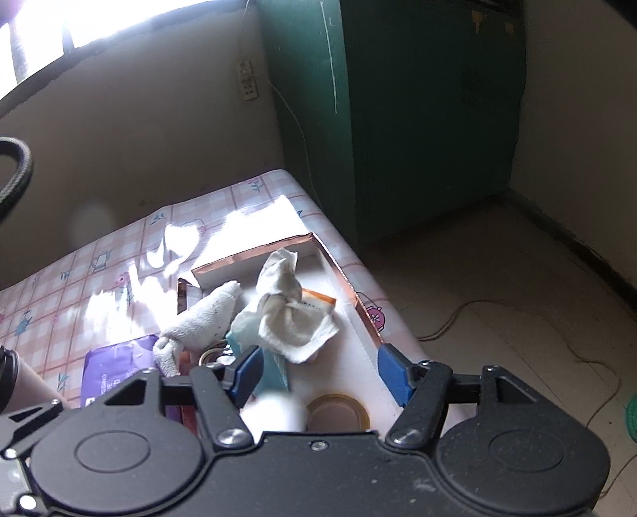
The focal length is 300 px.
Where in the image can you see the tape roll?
(339, 410)

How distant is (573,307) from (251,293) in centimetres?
102.5

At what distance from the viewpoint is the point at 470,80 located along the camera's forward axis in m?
0.641

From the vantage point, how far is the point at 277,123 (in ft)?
3.545

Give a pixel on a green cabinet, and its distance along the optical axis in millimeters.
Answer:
[398, 119], 656 millimeters

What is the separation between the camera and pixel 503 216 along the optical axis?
1.085m

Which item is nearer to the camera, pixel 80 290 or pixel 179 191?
pixel 80 290

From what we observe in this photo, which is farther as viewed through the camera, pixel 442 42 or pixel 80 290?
pixel 442 42

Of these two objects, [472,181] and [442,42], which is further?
[472,181]

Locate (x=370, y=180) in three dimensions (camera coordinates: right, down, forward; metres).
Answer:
(0.132, -0.261, 0.747)

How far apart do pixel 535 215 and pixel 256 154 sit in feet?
4.009

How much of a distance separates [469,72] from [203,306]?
90.2 centimetres

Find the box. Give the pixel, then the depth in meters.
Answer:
(255, 259), 0.378 meters

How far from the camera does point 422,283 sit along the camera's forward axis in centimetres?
89.6

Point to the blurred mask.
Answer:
[279,410]

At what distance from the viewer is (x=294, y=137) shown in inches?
38.87

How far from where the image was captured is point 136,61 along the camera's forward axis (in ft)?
2.180

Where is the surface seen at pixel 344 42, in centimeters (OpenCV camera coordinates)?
(4.9, -50.0, 47.6)

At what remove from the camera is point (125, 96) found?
28.48 inches

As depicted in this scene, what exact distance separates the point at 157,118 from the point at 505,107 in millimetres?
1250

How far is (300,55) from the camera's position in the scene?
25.84 inches
